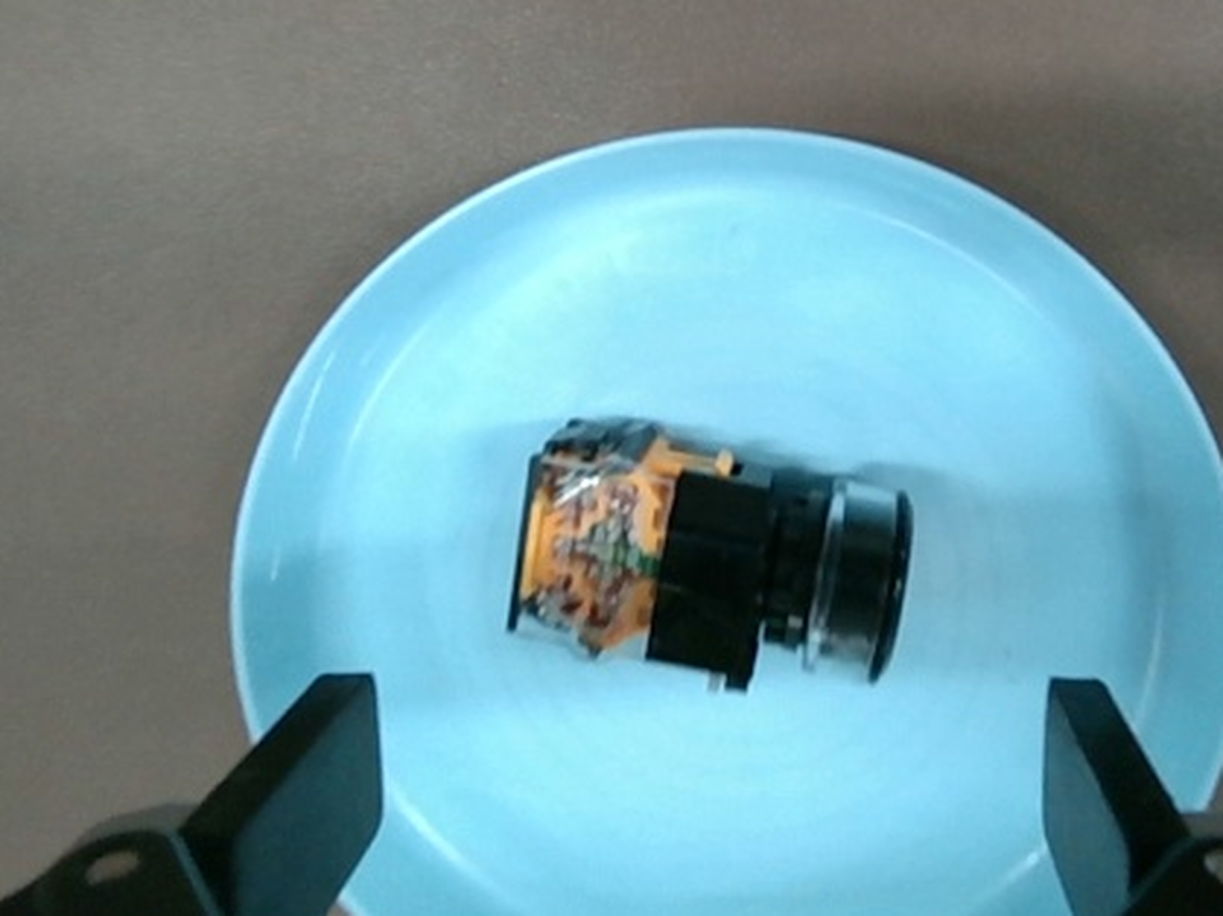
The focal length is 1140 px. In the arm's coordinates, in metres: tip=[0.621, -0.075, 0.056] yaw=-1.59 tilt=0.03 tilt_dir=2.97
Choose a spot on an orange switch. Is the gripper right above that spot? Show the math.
Orange switch: at (710, 581)
Spot straight below the gripper: (721, 667)
Offset right in the image ≈ -0.001 m
Offset up in the image ≈ 0.015 m
Image right, in the arm's axes = (cos(yaw), sin(yaw)) = (cos(-1.59), sin(-1.59)) = (-0.019, -1.000)
Image up, in the arm's axes = (-sin(yaw), cos(yaw)) = (1.000, -0.019)
Move = offset right × image right + offset up × image up = -0.001 × (-0.019, -1.000) + 0.015 × (1.000, -0.019) = (0.015, 0.001) m
Target = tip + move = (0.621, -0.075) + (0.015, 0.001) = (0.636, -0.074) m
Distance to move = √(0.015² + 0.001²) = 0.015 m
Lined up (within 0.02 m)? 0.015 < 0.02, so yes
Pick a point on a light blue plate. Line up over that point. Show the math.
Light blue plate: at (716, 272)
Spot straight below the gripper: (721, 667)
Offset right in the image ≈ 0.000 m
Offset up in the image ≈ 0.065 m
Image right, in the arm's axes = (cos(yaw), sin(yaw)) = (cos(-1.59), sin(-1.59)) = (-0.019, -1.000)
Image up, in the arm's axes = (-sin(yaw), cos(yaw)) = (1.000, -0.019)
Move = offset right × image right + offset up × image up = 0.000 × (-0.019, -1.000) + 0.065 × (1.000, -0.019) = (0.065, -0.001) m
Target = tip + move = (0.621, -0.075) + (0.065, -0.001) = (0.686, -0.076) m
Distance to move = √(0.065² + (-0.001)²) = 0.065 m
Lined up before the move (within 0.02 m)? 0.065 ≥ 0.02, so no
